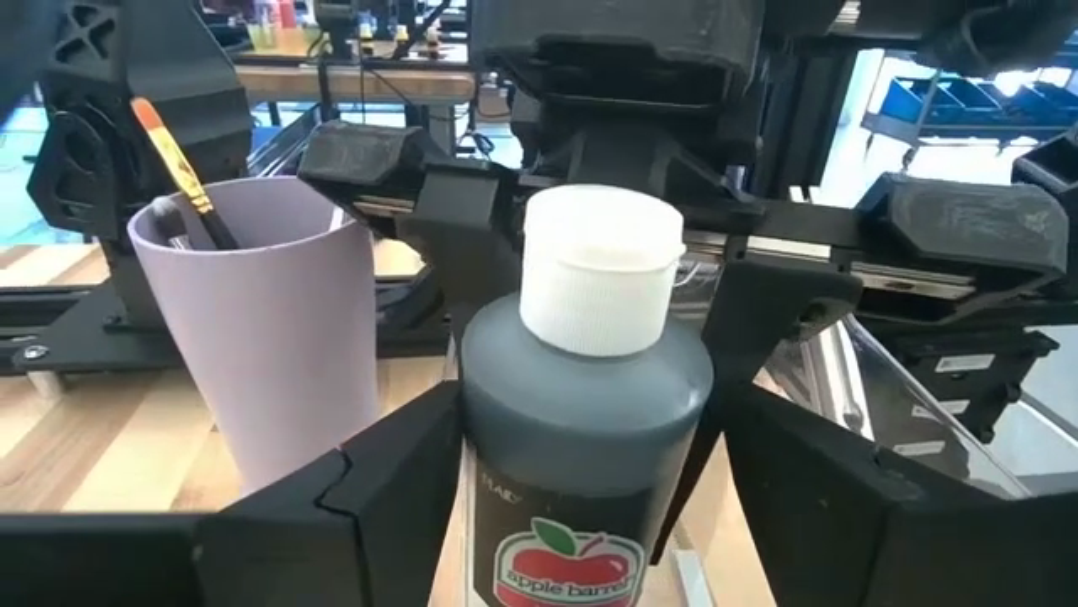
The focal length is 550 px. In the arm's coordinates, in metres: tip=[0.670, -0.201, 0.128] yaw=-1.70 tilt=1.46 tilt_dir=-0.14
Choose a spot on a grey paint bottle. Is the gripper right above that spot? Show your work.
Grey paint bottle: pixel (580, 420)
Where the gripper would land: (592, 403)
Error right in the image ≈ -0.005 m
Error up in the image ≈ -0.023 m
Image right, in the arm's axes = (cos(yaw), sin(yaw)) = (cos(-1.70), sin(-1.70)) = (-0.129, -0.992)
Image up, in the arm's axes = (-sin(yaw), cos(yaw)) = (0.992, -0.129)
Move = error right × image right + error up × image up = -0.005 × (-0.129, -0.992) + (-0.023) × (0.992, -0.129) = (-0.022, 0.008) m
Goal = tip + move = (0.670, -0.201) + (-0.022, 0.008) = (0.648, -0.193) m
Distance to move = √((-0.022)² + 0.008²) = 0.023 m
Lined up (within 0.02 m)? 0.023 ≥ 0.02, so no
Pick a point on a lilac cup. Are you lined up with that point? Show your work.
Lilac cup: pixel (270, 321)
Where the gripper would land: (592, 403)
Error right in the image ≈ -0.096 m
Error up in the image ≈ 0.062 m
Image right, in the arm's axes = (cos(yaw), sin(yaw)) = (cos(-1.70), sin(-1.70)) = (-0.129, -0.992)
Image up, in the arm's axes = (-sin(yaw), cos(yaw)) = (0.992, -0.129)
Move = error right × image right + error up × image up = -0.096 × (-0.129, -0.992) + 0.062 × (0.992, -0.129) = (0.074, 0.087) m
Goal = tip + move = (0.670, -0.201) + (0.074, 0.087) = (0.744, -0.114) m
Distance to move = √(0.074² + 0.087²) = 0.114 m
Lined up (within 0.02 m)? 0.114 ≥ 0.02, so no
